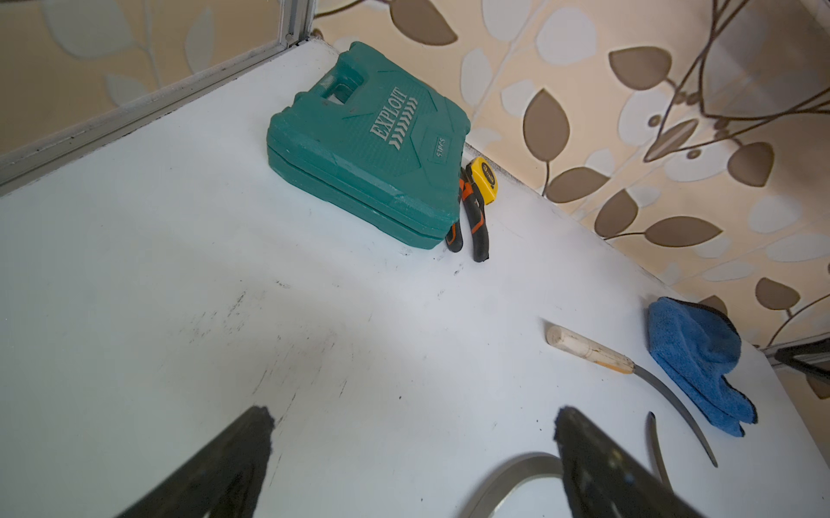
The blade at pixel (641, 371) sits 44.6cm from the gripper's fingertips.
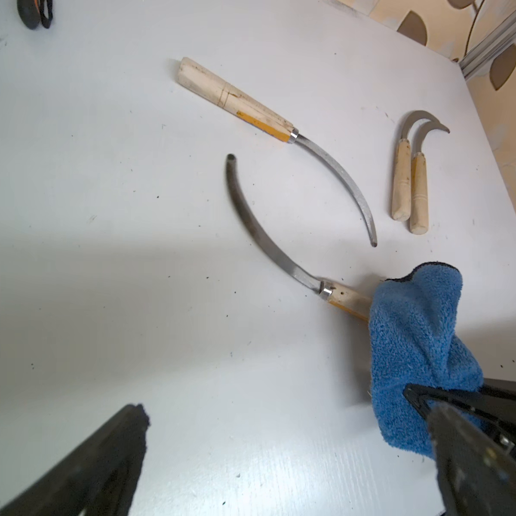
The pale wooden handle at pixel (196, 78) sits 30.6cm from the gripper's fingertips.
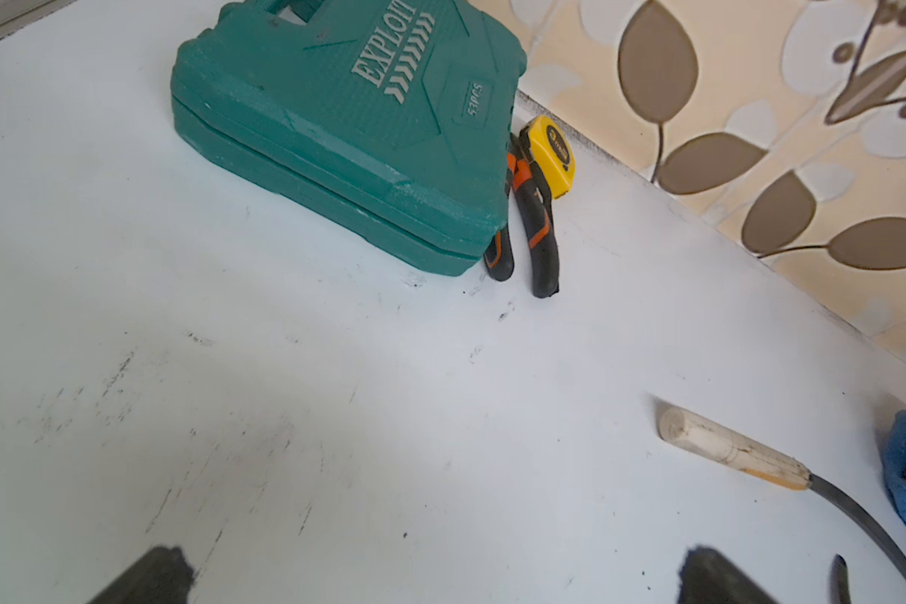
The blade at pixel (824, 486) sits 44.1cm from the gripper's fingertips.
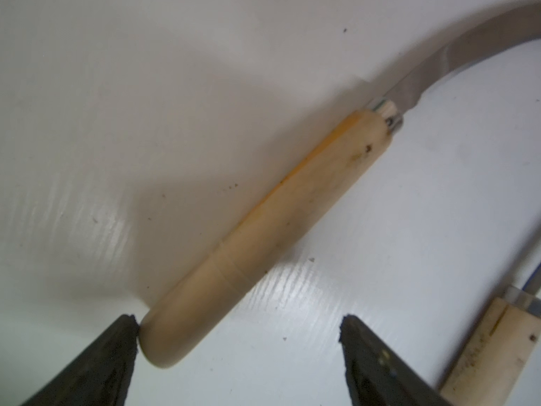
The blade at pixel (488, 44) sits 16.0cm from the gripper's fingertips.
